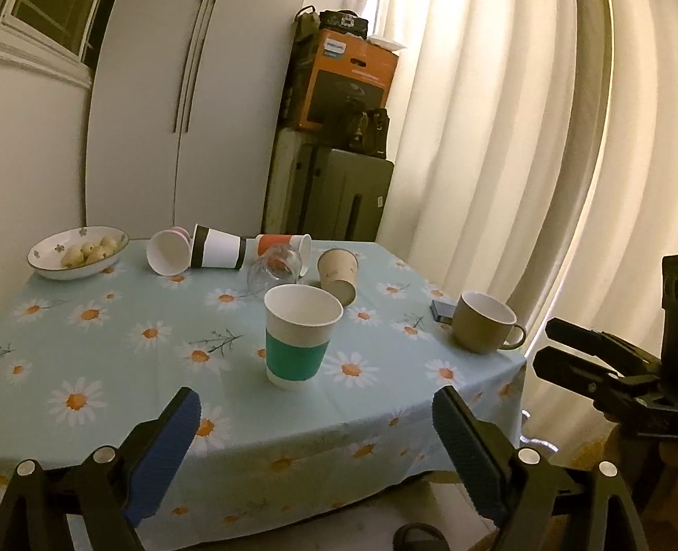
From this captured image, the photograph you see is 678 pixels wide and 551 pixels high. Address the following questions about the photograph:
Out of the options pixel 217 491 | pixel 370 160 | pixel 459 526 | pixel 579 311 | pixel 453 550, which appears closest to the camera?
pixel 217 491

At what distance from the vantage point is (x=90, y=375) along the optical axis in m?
0.241

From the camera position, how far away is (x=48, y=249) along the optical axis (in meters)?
0.406

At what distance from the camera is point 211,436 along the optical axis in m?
0.232

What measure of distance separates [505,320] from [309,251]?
0.360 metres

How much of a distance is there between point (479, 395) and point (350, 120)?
119.2cm

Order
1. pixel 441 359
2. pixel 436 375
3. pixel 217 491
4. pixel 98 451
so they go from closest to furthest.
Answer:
pixel 98 451 → pixel 217 491 → pixel 436 375 → pixel 441 359

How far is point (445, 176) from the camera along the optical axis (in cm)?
118.6

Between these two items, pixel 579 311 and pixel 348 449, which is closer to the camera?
pixel 348 449

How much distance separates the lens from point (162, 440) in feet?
0.242

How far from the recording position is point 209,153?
4.776 feet

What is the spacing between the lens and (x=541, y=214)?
2.610 ft

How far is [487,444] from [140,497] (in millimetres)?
97

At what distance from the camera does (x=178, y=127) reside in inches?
51.82

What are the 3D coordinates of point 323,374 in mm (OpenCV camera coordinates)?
(-17, 111, 343)

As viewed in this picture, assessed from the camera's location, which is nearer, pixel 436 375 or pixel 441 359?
pixel 436 375

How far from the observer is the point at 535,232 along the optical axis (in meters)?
0.822

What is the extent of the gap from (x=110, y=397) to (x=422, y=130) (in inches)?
55.85

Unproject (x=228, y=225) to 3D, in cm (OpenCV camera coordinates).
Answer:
(-60.9, -29.0, 168.0)

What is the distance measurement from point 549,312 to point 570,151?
500mm

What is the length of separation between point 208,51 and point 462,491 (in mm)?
2008

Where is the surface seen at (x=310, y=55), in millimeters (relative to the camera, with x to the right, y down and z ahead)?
(-115, -1063, 1251)

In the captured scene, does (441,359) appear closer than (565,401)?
Yes
